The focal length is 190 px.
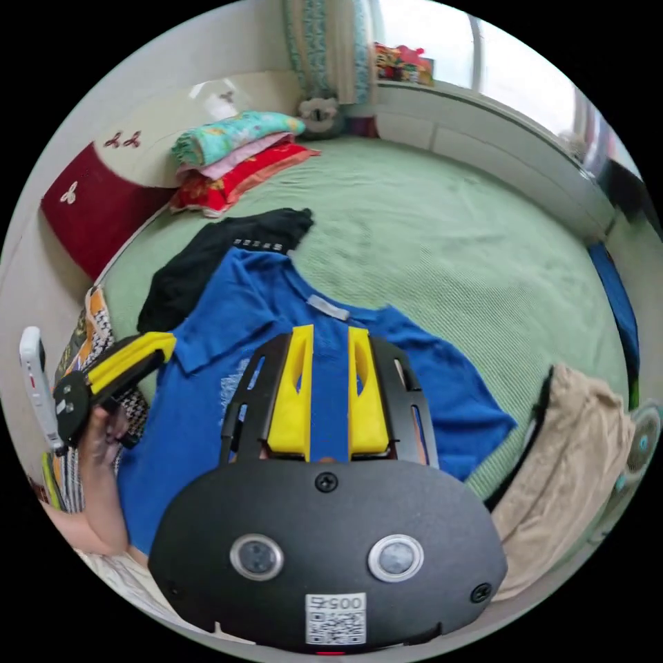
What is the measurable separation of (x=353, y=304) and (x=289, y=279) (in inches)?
4.74

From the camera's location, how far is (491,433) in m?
0.209

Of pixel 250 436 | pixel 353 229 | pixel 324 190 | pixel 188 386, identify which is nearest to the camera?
pixel 250 436

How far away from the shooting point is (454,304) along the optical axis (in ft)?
1.023

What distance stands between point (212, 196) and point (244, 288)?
1.863 ft

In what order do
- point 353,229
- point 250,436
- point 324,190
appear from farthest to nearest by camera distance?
point 324,190
point 353,229
point 250,436

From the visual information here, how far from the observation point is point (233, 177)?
550 millimetres

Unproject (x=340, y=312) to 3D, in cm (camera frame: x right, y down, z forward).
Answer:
(1.3, -3.8, 32.2)

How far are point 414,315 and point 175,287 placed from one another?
0.481 m

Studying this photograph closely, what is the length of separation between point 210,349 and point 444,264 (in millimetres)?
476

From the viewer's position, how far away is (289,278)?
0.329m

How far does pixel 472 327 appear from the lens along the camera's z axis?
290 mm

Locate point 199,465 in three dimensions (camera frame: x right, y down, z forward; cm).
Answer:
(-21.3, 20.8, 22.2)

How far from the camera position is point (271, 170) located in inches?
25.26

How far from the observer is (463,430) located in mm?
221

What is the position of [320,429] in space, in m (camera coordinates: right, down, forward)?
(-0.016, 0.130, 0.248)

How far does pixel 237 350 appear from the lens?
0.979ft

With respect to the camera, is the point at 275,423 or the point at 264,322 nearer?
the point at 275,423

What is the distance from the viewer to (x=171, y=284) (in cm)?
32.5

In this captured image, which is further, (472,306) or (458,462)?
(472,306)

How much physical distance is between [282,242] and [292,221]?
0.175ft

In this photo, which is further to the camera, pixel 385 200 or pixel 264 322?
pixel 385 200

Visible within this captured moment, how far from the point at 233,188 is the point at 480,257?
0.862 meters
